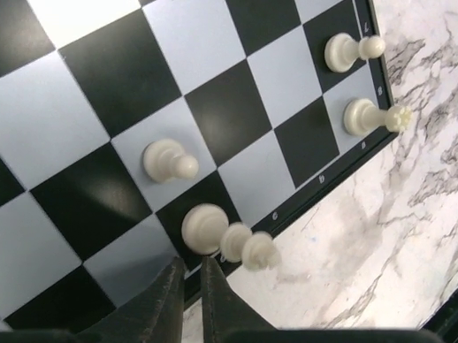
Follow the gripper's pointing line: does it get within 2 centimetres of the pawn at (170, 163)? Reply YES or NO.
NO.

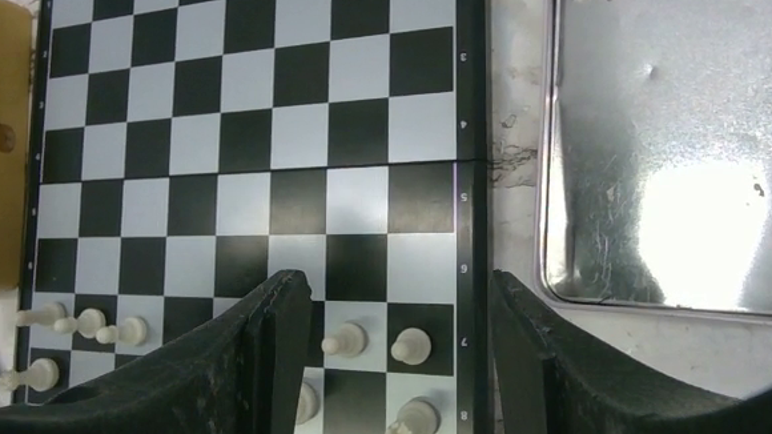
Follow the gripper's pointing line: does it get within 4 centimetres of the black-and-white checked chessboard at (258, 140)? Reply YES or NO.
NO.

